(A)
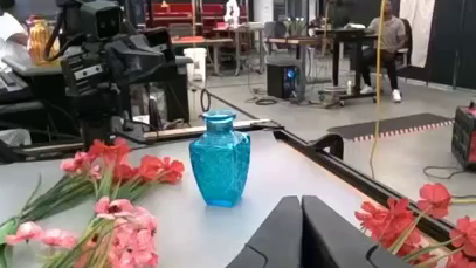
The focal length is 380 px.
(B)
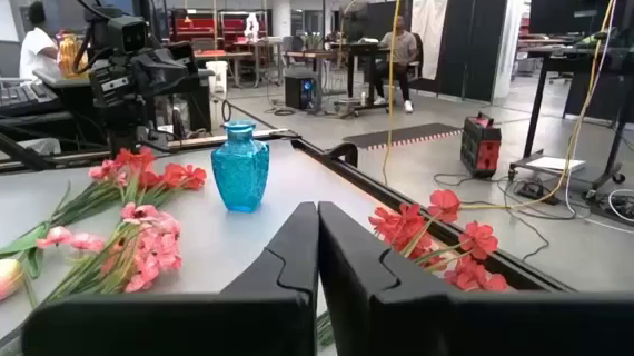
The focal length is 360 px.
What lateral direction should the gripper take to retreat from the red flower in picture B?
Left
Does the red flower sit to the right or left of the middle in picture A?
Right
